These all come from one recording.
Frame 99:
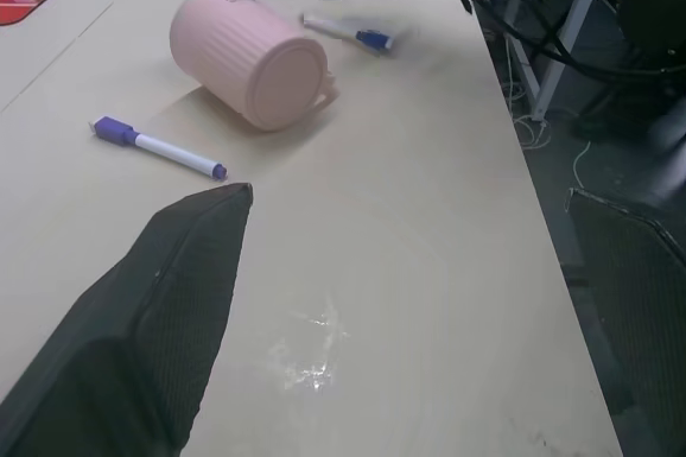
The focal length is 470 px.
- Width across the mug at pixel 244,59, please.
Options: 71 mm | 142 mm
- 71 mm
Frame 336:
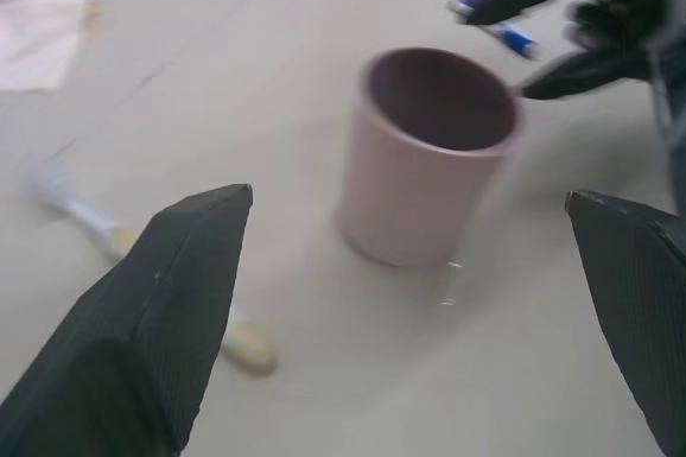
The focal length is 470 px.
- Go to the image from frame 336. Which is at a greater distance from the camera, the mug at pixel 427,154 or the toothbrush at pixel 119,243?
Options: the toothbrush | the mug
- the toothbrush
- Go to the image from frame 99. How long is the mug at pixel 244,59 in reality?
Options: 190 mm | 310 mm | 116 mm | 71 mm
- 116 mm
